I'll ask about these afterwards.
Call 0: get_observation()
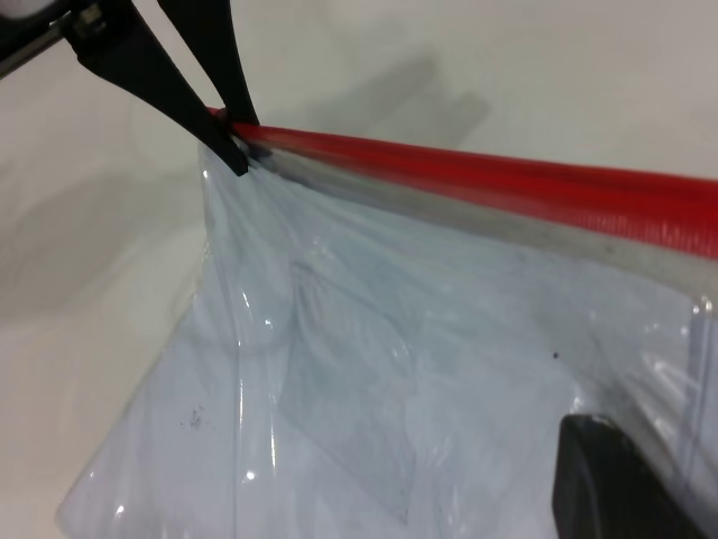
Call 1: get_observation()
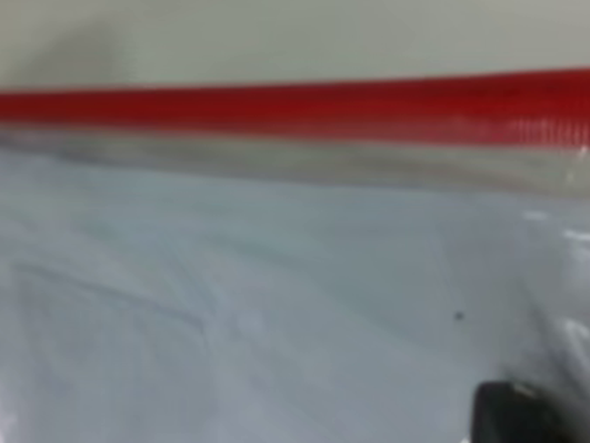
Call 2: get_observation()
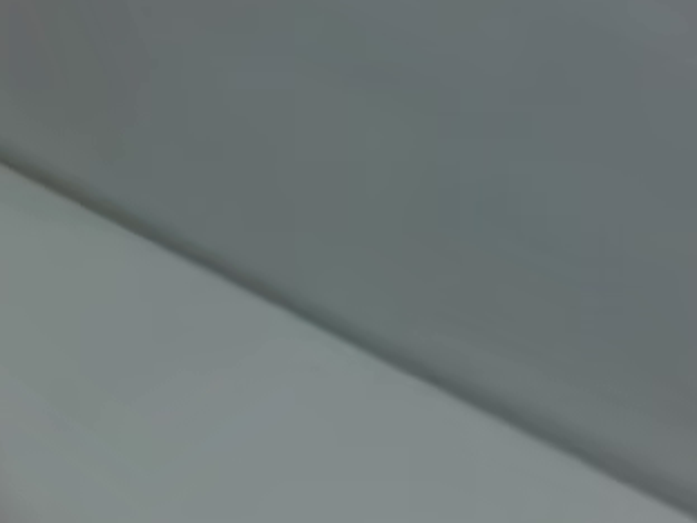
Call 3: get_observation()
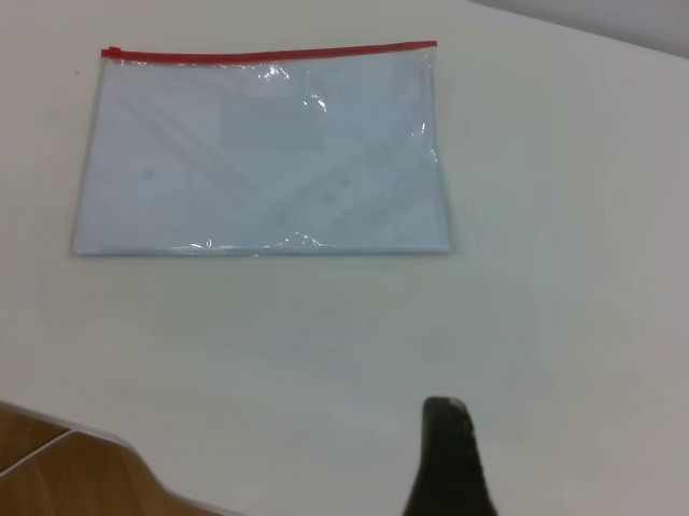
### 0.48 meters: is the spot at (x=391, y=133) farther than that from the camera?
yes

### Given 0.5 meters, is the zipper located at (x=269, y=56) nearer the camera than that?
no

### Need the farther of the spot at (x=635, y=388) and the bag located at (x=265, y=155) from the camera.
bag located at (x=265, y=155)

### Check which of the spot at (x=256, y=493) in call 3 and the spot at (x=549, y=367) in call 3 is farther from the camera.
spot at (x=549, y=367) in call 3

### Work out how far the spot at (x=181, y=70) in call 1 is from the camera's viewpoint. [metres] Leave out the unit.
0.346

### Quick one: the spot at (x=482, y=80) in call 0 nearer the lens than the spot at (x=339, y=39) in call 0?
yes

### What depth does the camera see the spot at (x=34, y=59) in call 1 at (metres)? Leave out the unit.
0.395

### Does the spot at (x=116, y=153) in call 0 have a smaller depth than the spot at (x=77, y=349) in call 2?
yes

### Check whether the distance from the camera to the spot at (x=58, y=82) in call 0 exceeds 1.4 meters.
no

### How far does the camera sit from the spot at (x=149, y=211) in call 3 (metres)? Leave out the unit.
0.558

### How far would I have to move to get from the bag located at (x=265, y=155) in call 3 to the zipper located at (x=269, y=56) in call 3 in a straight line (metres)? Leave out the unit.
0.129

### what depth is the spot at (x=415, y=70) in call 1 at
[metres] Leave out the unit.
0.293

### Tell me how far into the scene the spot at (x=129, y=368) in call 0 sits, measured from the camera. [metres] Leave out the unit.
0.369

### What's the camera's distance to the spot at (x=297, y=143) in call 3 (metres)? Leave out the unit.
0.609

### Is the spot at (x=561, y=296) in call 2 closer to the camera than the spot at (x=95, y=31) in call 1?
no

